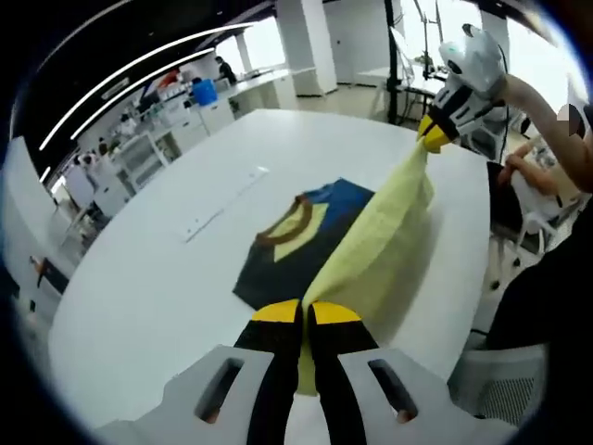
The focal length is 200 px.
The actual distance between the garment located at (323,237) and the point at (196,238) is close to 294 millimeters.
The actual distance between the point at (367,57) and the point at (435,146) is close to 4883 millimeters.
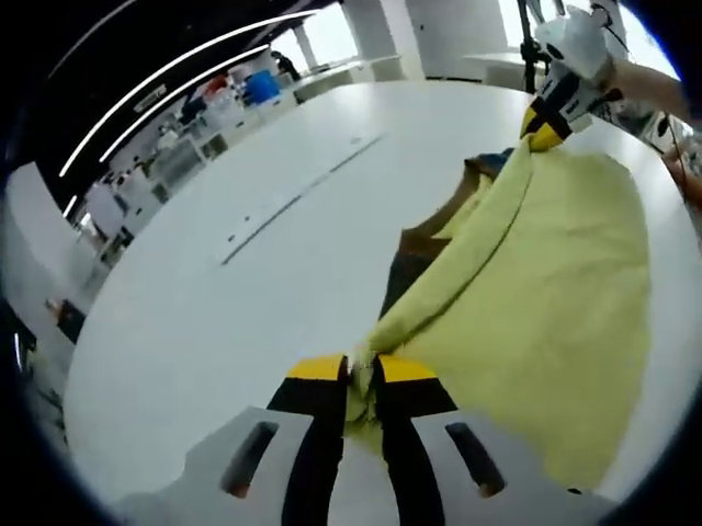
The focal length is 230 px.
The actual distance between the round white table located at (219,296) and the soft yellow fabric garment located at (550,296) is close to 270 millimeters.
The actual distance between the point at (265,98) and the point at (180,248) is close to 2299 millimeters.
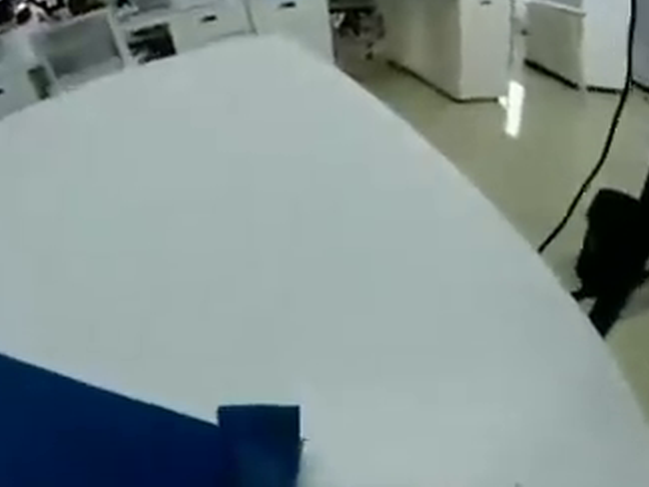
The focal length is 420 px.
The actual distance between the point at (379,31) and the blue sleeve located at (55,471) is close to 3617 millimeters.
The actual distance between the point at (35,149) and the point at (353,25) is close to 3486 millimeters.
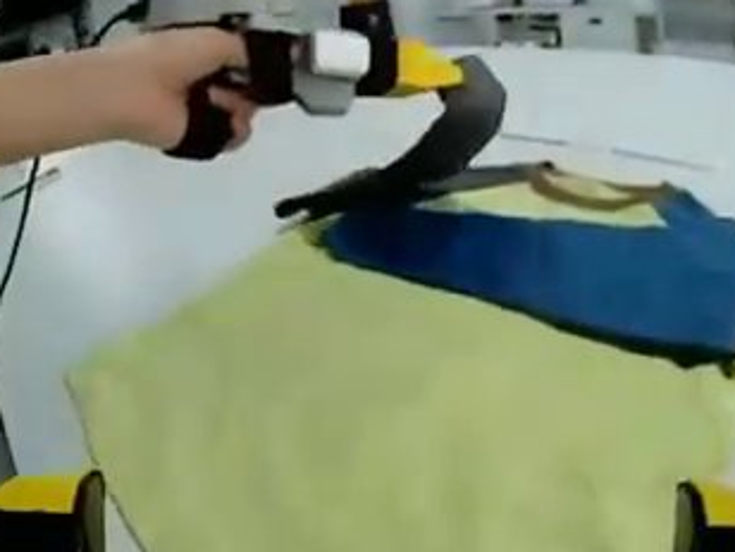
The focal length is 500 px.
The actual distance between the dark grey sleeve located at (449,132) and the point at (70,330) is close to 329 millimeters.
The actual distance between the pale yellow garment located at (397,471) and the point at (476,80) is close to 220 millimeters.
